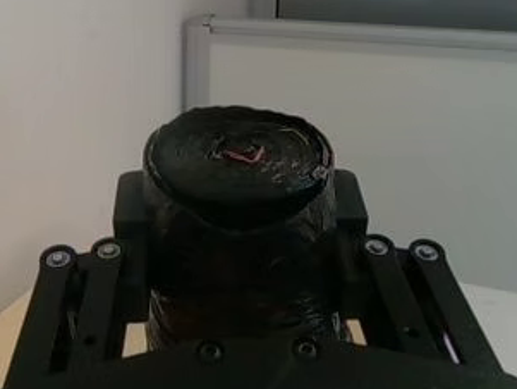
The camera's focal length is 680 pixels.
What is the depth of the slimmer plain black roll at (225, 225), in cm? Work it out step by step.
Physical size ≈ 4.4 cm
Opposite edges: (151, 229), (335, 220)
Apparent size = √((335 − 151)² + (229 − 220)²) = 184 px
Distance = focal length × physical size / apparent size = 680 × 4.4 / 184 = 16.3 cm
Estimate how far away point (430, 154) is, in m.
0.824
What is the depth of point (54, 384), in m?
0.126
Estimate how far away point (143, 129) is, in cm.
80.9
